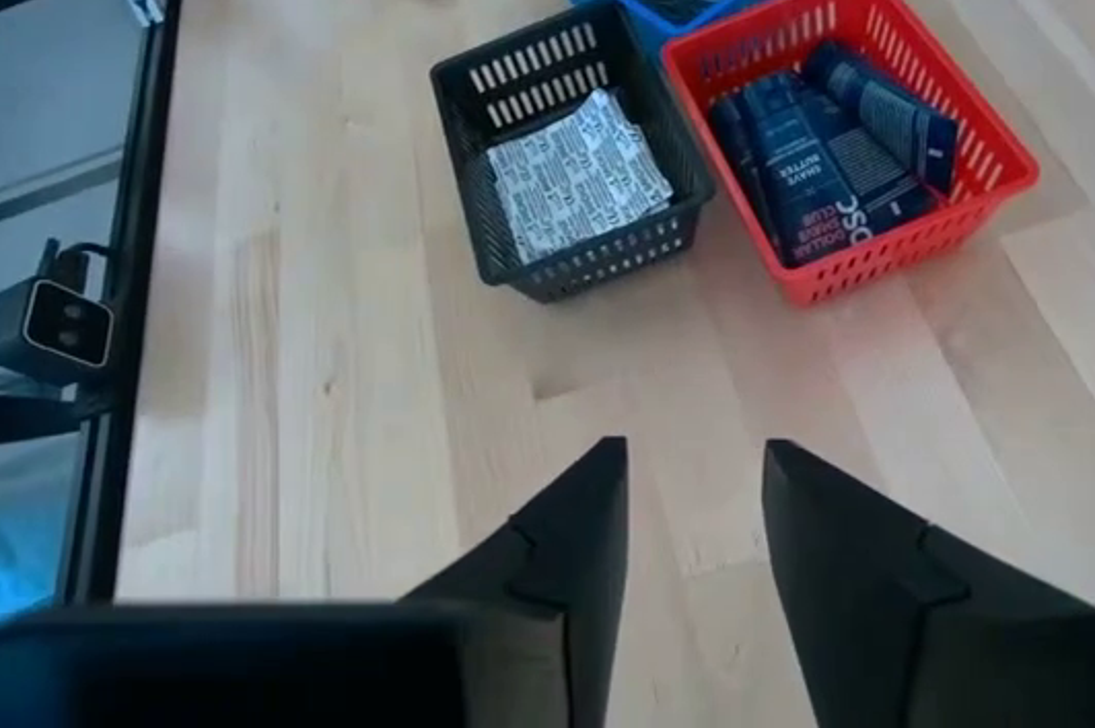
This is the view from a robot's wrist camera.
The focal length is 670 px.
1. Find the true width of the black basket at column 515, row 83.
Approx. 11 cm.
